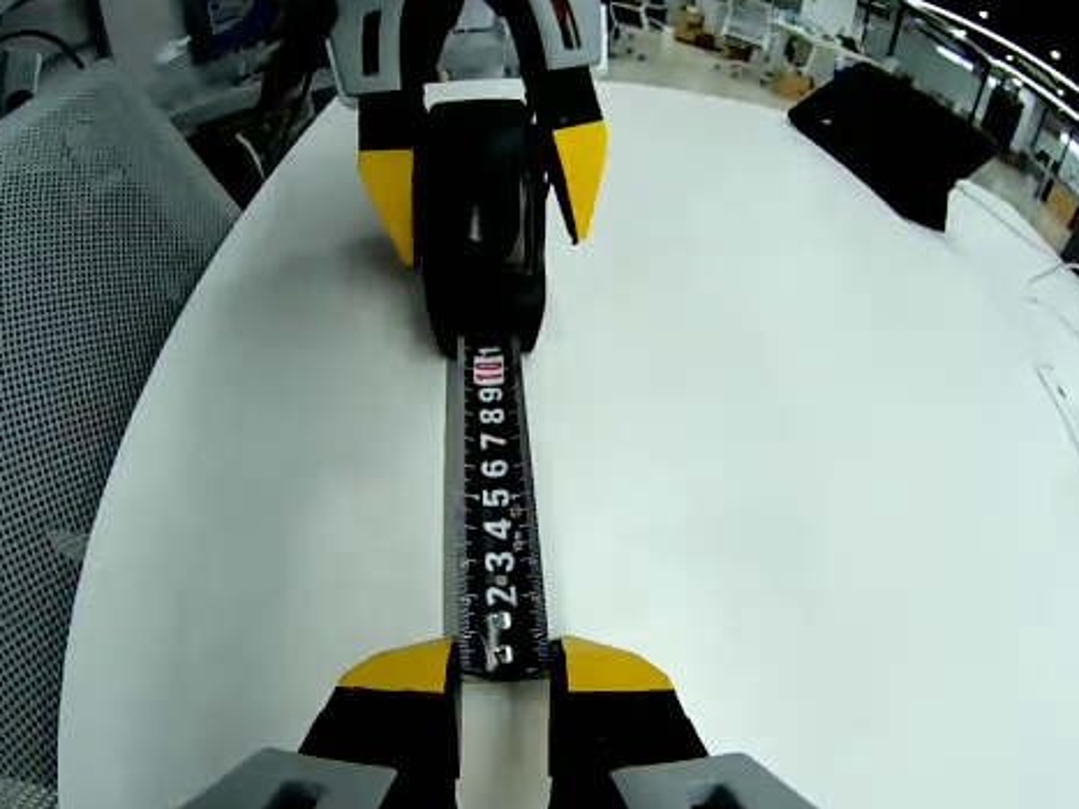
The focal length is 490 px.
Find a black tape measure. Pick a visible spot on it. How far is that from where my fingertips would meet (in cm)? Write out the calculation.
Where the fingertips would meet: at (519, 623), depth ≈ 12.5 cm
Black tape measure: at (497, 574), depth ≈ 12.4 cm
Ahead = object depth - fingertip depth = 12.4 - 12.5 = -0.1 cm
Right of the fingertips ≈ -0.6 cm
Down from the fingertips ≈ -1.6 cm
Total distance = √(ahead² + right² + down²) = √((-0.1)² + (-0.6)² + (-1.6)²) = 1.7 cm
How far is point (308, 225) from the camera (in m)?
0.262
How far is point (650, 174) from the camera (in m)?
0.301
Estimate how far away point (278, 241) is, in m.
0.251
